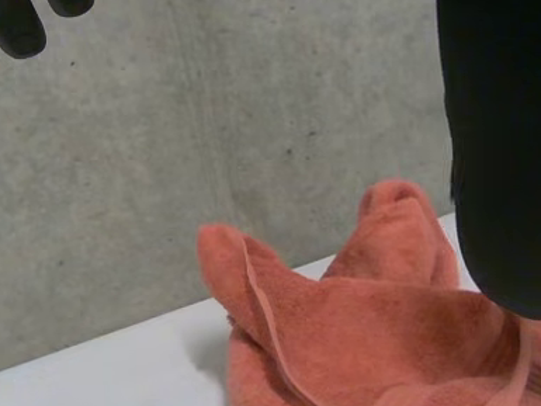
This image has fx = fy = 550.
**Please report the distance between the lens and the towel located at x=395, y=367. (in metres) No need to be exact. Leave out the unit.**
0.39

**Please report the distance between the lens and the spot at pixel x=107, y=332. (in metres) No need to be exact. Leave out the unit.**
0.66

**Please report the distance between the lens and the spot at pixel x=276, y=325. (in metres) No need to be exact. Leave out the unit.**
0.42

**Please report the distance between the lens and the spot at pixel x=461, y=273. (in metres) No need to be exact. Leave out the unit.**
0.60

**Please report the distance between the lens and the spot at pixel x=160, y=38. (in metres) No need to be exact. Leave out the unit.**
0.64

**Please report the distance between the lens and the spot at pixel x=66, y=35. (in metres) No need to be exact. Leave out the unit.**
0.59

